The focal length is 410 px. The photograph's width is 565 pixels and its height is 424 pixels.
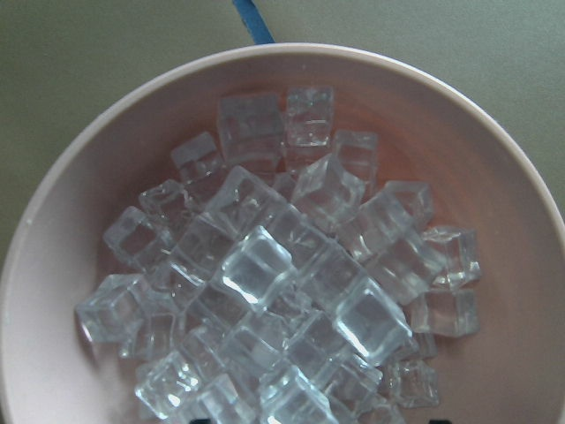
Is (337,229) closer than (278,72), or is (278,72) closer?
(278,72)

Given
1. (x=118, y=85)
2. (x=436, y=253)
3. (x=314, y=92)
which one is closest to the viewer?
(x=314, y=92)

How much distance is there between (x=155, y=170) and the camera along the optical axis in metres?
0.181

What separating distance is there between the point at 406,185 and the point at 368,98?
55 millimetres

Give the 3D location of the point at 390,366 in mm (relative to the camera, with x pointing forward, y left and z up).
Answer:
(201, -53, -76)

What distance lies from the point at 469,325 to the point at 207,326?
119mm

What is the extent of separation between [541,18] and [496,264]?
163 millimetres

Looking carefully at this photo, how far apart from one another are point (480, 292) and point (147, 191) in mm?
161

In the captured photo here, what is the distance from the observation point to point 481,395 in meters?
0.186

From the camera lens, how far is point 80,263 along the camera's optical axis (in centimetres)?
16.9

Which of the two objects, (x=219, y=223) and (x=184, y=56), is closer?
(x=219, y=223)

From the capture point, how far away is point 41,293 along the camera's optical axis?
148 mm

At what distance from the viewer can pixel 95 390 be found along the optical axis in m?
0.175

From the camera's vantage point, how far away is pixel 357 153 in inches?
7.18

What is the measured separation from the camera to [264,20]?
0.758 feet

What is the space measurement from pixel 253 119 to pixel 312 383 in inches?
4.51

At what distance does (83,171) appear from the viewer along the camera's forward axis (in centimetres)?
14.1

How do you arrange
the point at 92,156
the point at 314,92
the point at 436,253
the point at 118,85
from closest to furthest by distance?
the point at 92,156
the point at 314,92
the point at 436,253
the point at 118,85

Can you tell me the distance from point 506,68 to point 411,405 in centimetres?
19.7

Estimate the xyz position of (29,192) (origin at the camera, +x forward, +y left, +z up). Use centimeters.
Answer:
(22.7, 14.2, 1.0)

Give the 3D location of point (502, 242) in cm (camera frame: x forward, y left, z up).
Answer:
(17.2, -9.2, -1.3)

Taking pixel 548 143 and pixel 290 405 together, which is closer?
pixel 290 405

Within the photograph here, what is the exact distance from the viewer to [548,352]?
0.158 meters
